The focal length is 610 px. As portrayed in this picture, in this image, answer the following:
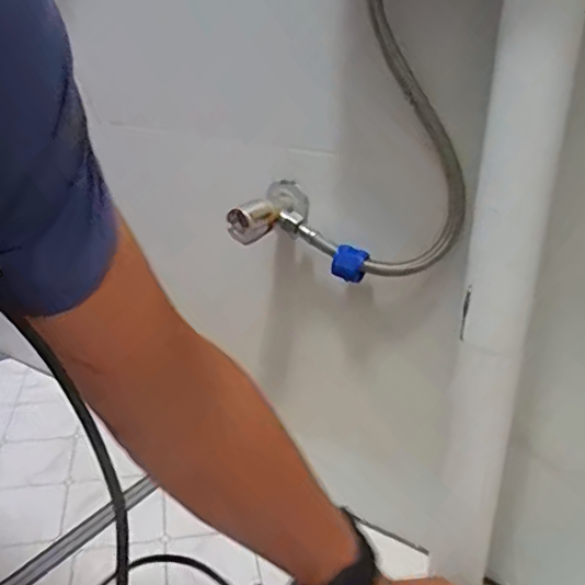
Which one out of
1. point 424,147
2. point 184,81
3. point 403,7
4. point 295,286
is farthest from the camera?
point 184,81

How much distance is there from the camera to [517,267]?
414mm

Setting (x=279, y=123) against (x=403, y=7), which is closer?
(x=403, y=7)

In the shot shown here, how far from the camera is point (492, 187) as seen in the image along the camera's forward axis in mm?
413

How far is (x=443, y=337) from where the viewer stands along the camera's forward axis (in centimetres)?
51.8

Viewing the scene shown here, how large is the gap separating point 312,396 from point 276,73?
0.337 m

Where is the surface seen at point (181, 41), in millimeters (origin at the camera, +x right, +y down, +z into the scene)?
(-125, -283, 692)

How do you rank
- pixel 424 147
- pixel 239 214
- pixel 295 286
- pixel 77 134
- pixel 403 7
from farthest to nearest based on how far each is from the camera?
pixel 295 286, pixel 239 214, pixel 424 147, pixel 403 7, pixel 77 134

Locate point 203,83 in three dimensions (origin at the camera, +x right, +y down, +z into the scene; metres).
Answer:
(-0.102, -0.239, 0.704)

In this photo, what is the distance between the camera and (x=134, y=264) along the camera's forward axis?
0.310 metres

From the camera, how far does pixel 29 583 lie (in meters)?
0.573

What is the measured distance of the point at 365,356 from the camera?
0.585 metres

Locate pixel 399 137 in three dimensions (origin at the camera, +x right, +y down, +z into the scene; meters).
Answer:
(0.086, -0.124, 0.493)

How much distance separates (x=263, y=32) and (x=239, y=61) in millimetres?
51

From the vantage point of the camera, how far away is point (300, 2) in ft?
1.823

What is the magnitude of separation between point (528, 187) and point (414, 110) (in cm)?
12.3

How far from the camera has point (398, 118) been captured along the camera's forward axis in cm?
48.7

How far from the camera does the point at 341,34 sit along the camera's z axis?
0.489m

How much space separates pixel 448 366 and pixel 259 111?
352mm

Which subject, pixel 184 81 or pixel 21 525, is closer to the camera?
pixel 21 525

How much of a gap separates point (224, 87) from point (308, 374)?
1.096 ft

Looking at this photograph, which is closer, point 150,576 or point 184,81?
point 150,576

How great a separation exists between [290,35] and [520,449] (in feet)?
1.437
